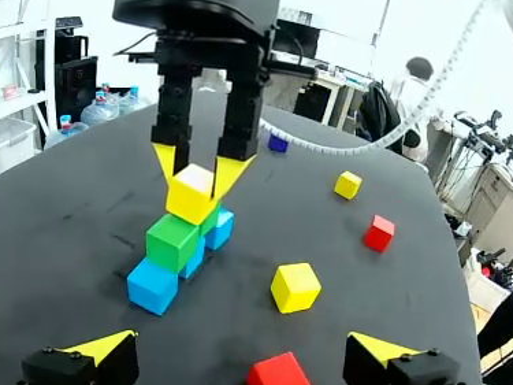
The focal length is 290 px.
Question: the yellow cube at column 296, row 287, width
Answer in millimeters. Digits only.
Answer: 42

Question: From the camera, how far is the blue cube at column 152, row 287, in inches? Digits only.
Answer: 8.1

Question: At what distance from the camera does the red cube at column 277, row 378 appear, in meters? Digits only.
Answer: 0.168

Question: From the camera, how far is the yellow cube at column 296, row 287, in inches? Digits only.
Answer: 9.1

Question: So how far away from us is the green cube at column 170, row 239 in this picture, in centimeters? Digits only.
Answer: 20.7

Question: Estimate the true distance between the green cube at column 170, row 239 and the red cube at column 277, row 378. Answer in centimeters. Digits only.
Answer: 12.3

